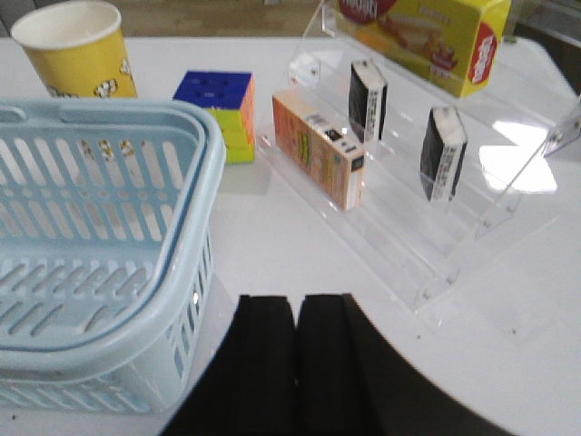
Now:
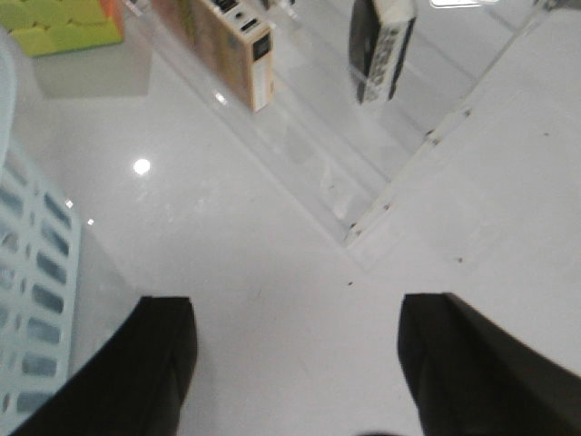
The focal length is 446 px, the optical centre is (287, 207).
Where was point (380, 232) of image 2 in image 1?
[444, 303]
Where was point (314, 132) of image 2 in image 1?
[390, 228]
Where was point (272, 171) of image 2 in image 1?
[356, 251]
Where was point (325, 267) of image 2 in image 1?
[397, 324]
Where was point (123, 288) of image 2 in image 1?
hidden
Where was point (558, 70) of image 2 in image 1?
out of view
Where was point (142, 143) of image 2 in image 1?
[261, 225]
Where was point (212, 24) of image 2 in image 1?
[324, 149]
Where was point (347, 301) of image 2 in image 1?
[416, 352]
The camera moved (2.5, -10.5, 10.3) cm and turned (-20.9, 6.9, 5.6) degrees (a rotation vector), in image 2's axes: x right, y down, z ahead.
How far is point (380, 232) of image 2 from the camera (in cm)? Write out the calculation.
Same point in image 1: (444, 303)
Lens distortion: small
Without the rotation = (444, 303) rotated by (20.9, -6.9, -5.6) degrees = (385, 125)
Disparity in y = 125 - 232 = -107 px
Pixels from centre = 125 - 207 = -82 px
Depth = (focal length · move down - pixels from centre · move ahead) / disparity = (446 · (-10.5) - (-82) · 10.3) / (-107) = (-4683 - (-844.6)) / (-107) = -3838.4 / (-107) = 35.9 cm
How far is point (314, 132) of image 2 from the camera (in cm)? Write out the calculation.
Same point in image 1: (390, 228)
Lens distortion: small
Without the rotation = (390, 228) rotated by (20.9, -6.9, -5.6) degrees = (332, 54)
Disparity in y = 54 - 132 = -78 px
Pixels from centre = 54 - 207 = -153 px
Depth = (focal length · move down - pixels from centre · move ahead) / disparity = (446 · (-10.5) - (-153) · 10.3) / (-78) = (-4683 - (-1575.9)) / (-78) = -3107.1 / (-78) = 39.8 cm
